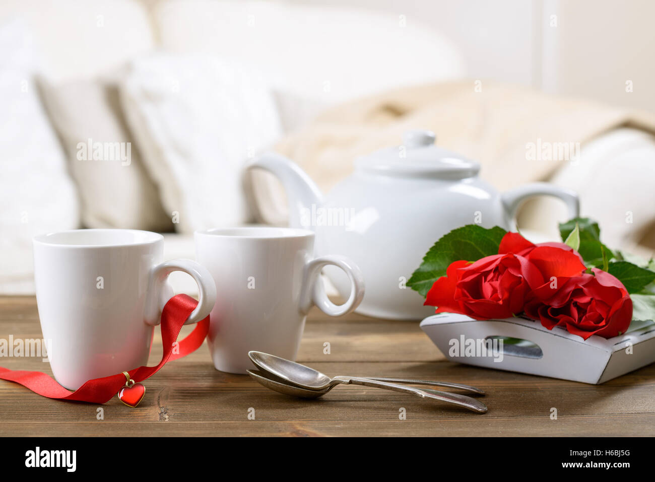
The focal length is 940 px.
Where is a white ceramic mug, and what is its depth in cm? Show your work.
Location: (105, 298)
Edge pixels: (46, 339), (189, 259)
Size in the image = sqrt((189 - 46)**2 + (339 - 259)**2) = 164 px
Real size ~ 9.9 cm
Distance from the camera = focal length * real size / size in the image = 940 * 9.9 / 164 = 56.7 cm
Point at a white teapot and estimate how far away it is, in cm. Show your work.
Location: (399, 215)
Edge pixels: (291, 225), (572, 191)
Size in the image = sqrt((572 - 291)**2 + (225 - 191)**2) = 283 px
Real size ~ 22.8 cm
Distance from the camera = focal length * real size / size in the image = 940 * 22.8 / 283 = 75.7 cm
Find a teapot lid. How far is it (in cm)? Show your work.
Location: (419, 159)
Edge pixels: (355, 160), (479, 164)
Size in the image = sqrt((479 - 355)**2 + (164 - 160)**2) = 124 px
Real size ~ 10.1 cm
Distance from the camera = focal length * real size / size in the image = 940 * 10.1 / 124 = 76.6 cm
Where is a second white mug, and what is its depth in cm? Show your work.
Location: (266, 290)
Edge pixels: (208, 336), (334, 255)
Size in the image = sqrt((334 - 208)**2 + (336 - 255)**2) = 150 px
Real size ~ 9.7 cm
Distance from the camera = focal length * real size / size in the image = 940 * 9.7 / 150 = 60.8 cm
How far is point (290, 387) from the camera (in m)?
0.571
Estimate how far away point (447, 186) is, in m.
0.758
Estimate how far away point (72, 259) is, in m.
0.554
